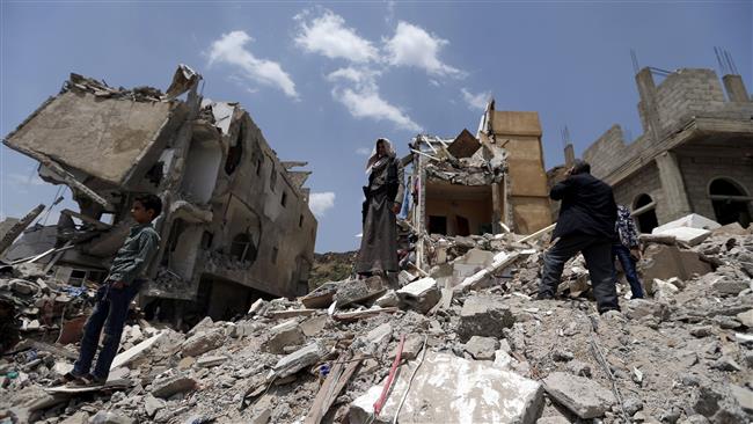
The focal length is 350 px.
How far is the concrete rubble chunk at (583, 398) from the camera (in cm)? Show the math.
Edges: (549, 373), (607, 411)
Real size ≈ 37.7 cm
Size in the image = sqrt((607 - 549)^2 + (411 - 373)^2) = 69 px
Distance = focal length * real size / size in the image = 350 * 37.7 / 69 = 191.2 cm
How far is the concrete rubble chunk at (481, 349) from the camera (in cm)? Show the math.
Edges: (463, 345), (498, 348)
Real size ≈ 25.1 cm
Size in the image = sqrt((498 - 463)^2 + (348 - 345)^2) = 35 px
Distance = focal length * real size / size in the image = 350 * 25.1 / 35 = 251.0 cm
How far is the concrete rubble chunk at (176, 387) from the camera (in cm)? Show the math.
Edges: (151, 394), (194, 379)
Real size ≈ 38.1 cm
Size in the image = sqrt((194 - 151)^2 + (394 - 379)^2) = 46 px
Distance = focal length * real size / size in the image = 350 * 38.1 / 46 = 289.9 cm
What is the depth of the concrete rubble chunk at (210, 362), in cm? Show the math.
Edges: (196, 363), (227, 359)
Real size ≈ 30.1 cm
Size in the image = sqrt((227 - 196)^2 + (363 - 359)^2) = 31 px
Distance = focal length * real size / size in the image = 350 * 30.1 / 31 = 339.8 cm
